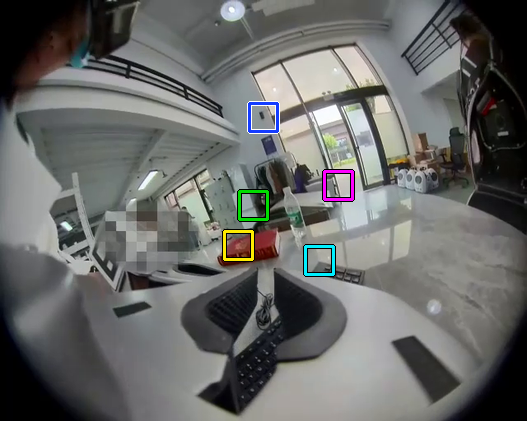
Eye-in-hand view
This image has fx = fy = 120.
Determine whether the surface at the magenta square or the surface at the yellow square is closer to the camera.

surface at the yellow square

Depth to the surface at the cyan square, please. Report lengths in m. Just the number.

0.36

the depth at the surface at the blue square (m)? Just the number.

2.84

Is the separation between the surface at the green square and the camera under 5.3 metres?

yes

